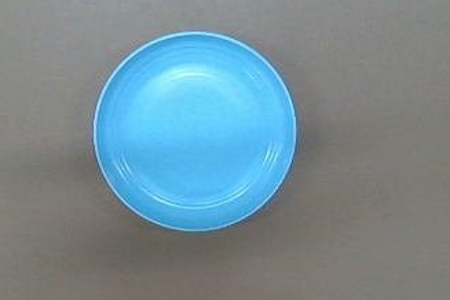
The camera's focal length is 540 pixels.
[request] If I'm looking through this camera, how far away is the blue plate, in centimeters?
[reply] about 53.3 centimeters
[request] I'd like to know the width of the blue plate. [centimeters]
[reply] about 19.6 centimeters
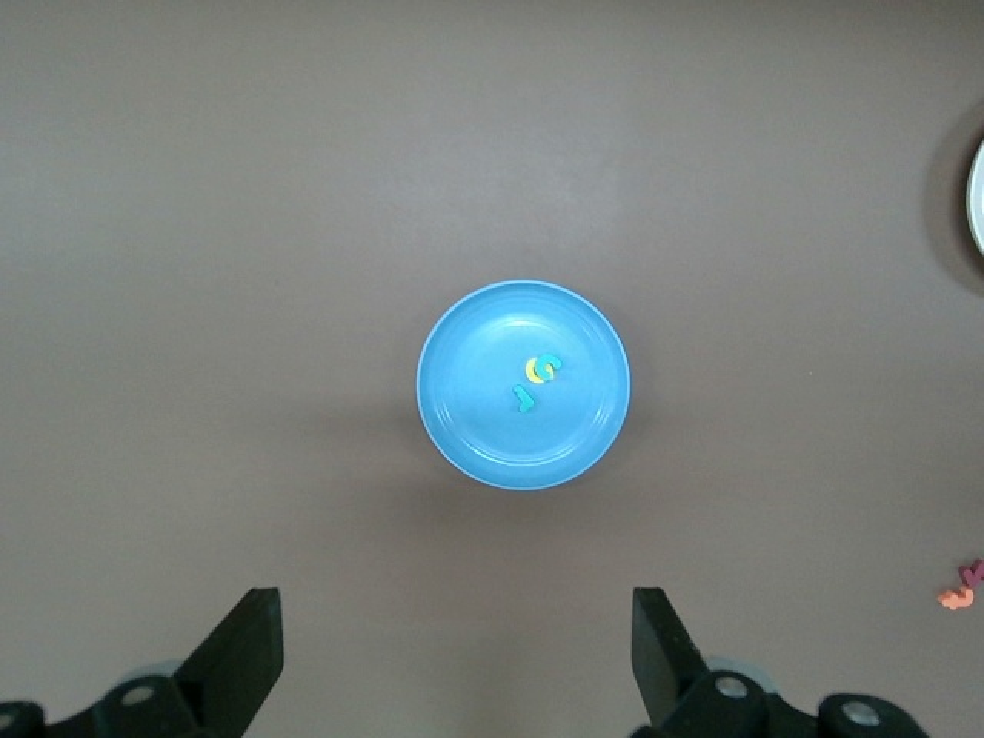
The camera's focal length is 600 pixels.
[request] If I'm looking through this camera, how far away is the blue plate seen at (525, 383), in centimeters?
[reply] about 57.0 centimeters
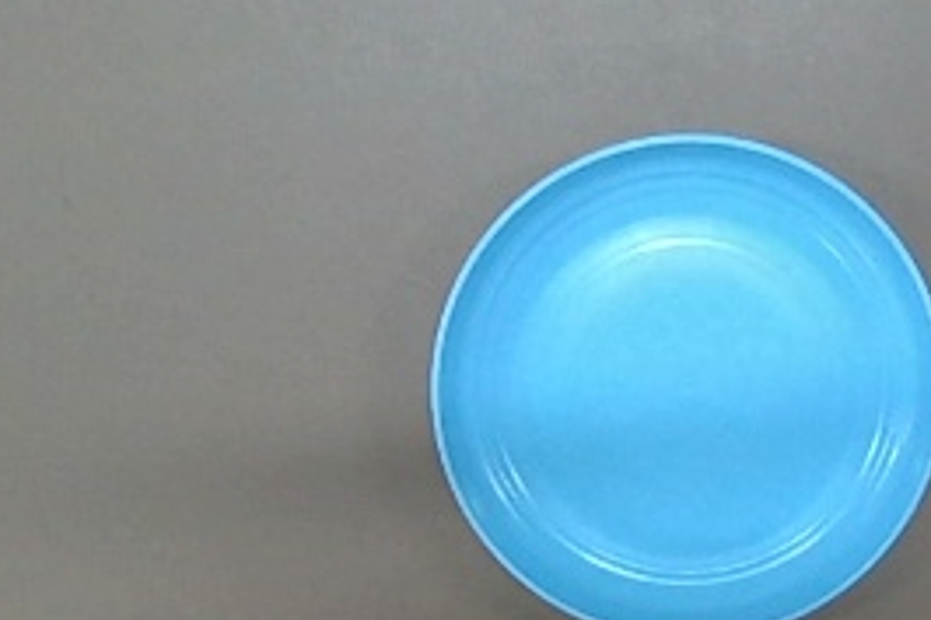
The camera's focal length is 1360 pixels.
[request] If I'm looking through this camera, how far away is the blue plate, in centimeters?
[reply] about 53.7 centimeters
